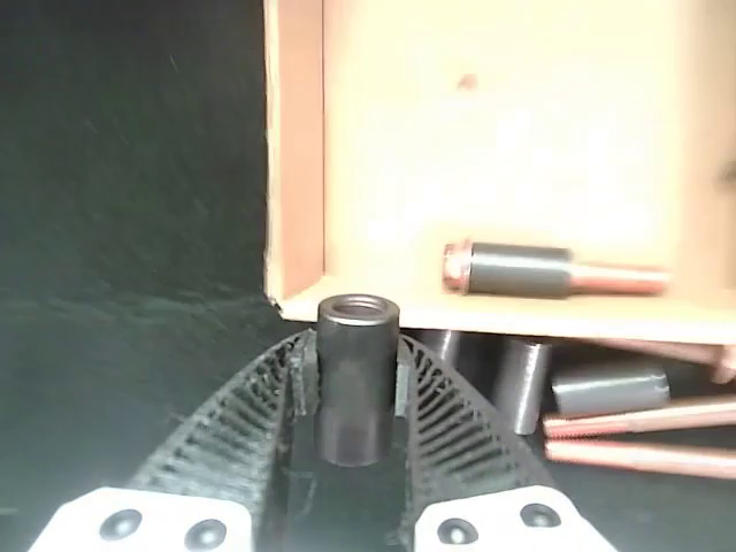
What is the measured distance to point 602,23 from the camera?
194 mm

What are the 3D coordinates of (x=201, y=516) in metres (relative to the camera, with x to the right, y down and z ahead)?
(-0.022, 0.035, 0.073)

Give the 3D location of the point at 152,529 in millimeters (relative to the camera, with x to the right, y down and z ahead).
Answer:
(-29, 36, 72)

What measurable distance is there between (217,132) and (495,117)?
0.128 m

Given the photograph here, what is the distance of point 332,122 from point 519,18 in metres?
0.083

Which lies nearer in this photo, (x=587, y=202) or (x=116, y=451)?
(x=587, y=202)

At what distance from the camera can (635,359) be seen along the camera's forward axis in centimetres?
20.3

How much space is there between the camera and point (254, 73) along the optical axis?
0.785 feet

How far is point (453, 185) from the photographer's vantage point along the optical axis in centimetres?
21.6

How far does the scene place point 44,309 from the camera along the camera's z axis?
294mm

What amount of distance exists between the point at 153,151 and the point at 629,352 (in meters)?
0.234

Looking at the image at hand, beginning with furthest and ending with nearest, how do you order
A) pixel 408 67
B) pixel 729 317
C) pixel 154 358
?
pixel 154 358
pixel 408 67
pixel 729 317

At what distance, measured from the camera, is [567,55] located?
19.9 cm

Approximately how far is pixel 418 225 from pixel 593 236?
6.9cm

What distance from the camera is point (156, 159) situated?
260 millimetres

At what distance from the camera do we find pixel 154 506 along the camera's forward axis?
0.075m

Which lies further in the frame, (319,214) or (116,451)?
(116,451)

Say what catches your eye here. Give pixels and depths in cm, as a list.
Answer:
- dark sleeve (357, 392): 12.3 cm
- cardboard box (293, 150): 19.4 cm
